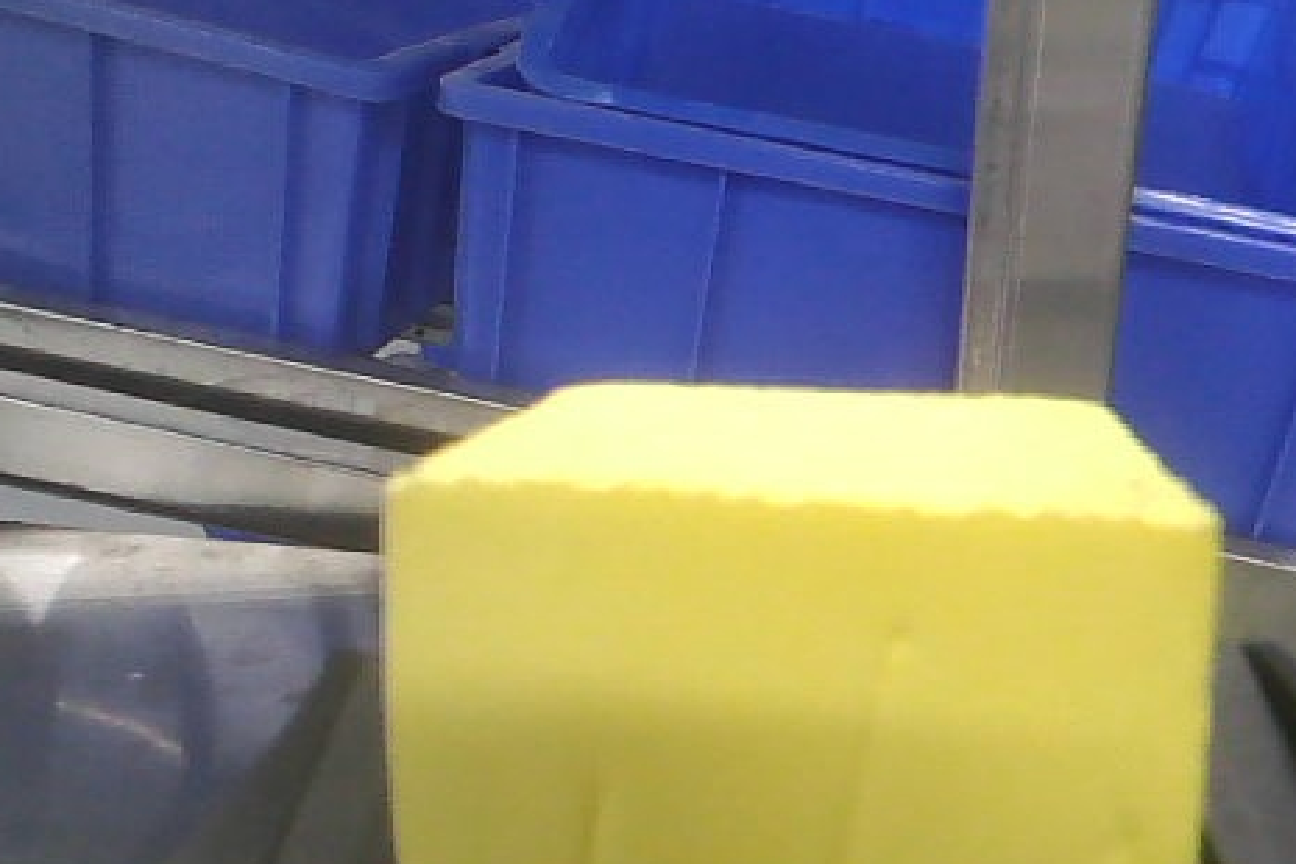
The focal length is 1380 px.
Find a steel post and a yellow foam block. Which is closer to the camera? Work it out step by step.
Steel post: at (1068, 82), depth ≈ 54.0 cm
Yellow foam block: at (804, 720), depth ≈ 7.9 cm
Comparison: 7.9 < 54.0
Closer to the camera: yellow foam block
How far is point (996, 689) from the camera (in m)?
0.079
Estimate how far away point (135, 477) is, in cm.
65.4
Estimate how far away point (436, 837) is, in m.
0.083
